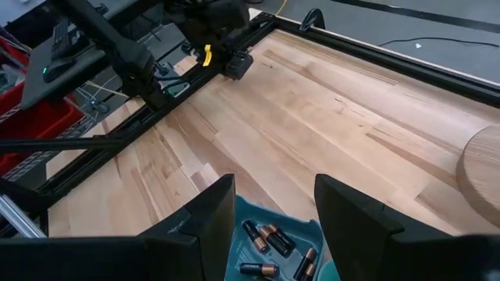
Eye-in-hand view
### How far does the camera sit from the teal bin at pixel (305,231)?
338 millimeters

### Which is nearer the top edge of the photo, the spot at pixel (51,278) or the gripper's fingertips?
the gripper's fingertips

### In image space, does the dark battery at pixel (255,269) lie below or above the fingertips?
below

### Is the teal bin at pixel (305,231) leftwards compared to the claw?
no

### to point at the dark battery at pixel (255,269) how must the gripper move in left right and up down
11 millimeters left, 221 millimeters down

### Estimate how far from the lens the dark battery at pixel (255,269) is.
333 millimeters

